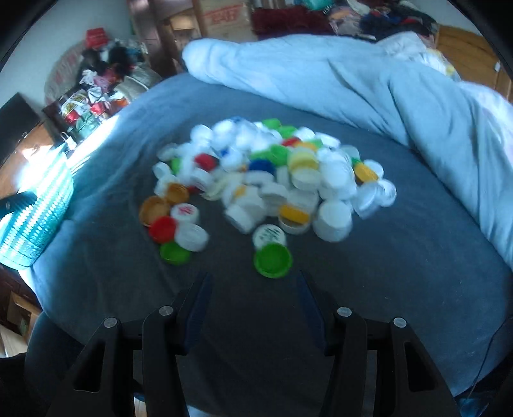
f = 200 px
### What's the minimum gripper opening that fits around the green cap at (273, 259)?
Approx. 3.0 centimetres

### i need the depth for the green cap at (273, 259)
Approx. 16.1 centimetres

